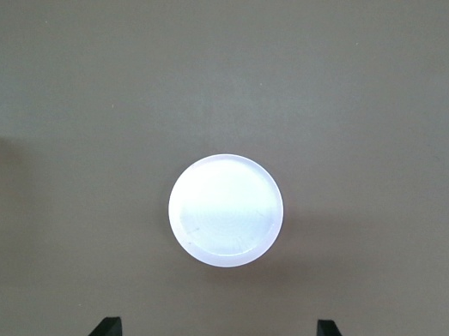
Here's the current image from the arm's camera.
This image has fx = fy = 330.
Prompt: What distance is the white plate from the camera at?
A. 54.4 cm
B. 33.8 cm
C. 87.7 cm
Response: A

Prompt: Edge to edge, how wide is the white plate?
A. 26.7 cm
B. 18.4 cm
C. 12.7 cm
Response: B

